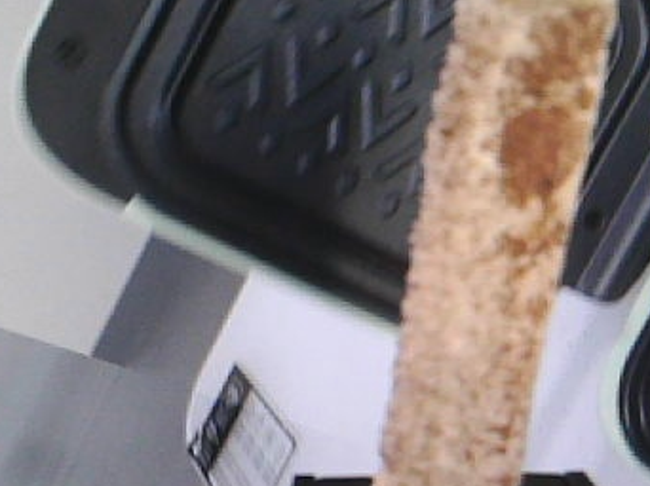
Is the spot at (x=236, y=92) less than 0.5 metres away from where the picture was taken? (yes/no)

yes

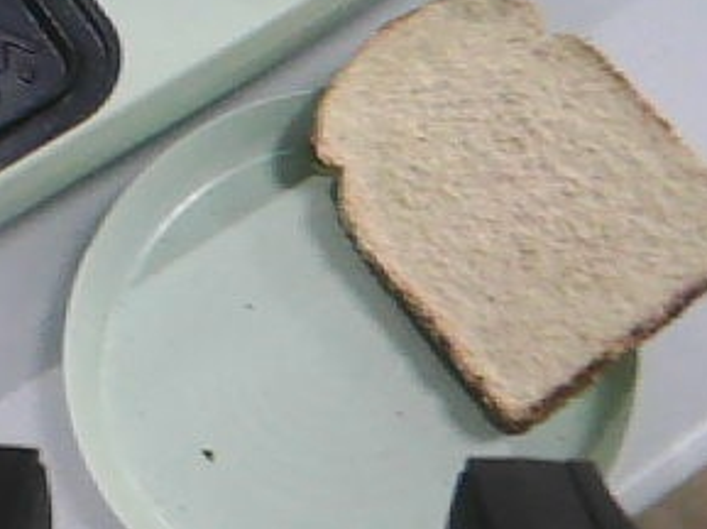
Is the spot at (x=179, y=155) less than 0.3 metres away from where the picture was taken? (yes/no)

no

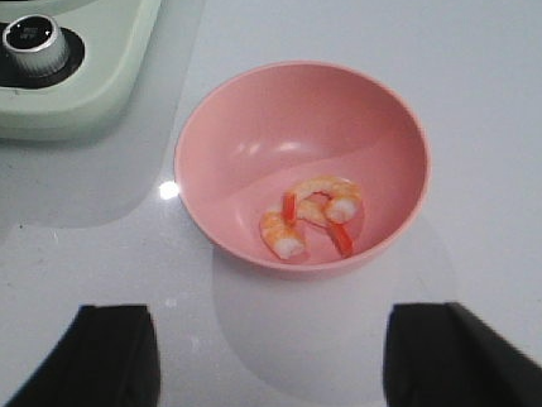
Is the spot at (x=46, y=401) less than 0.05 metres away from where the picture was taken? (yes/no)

no

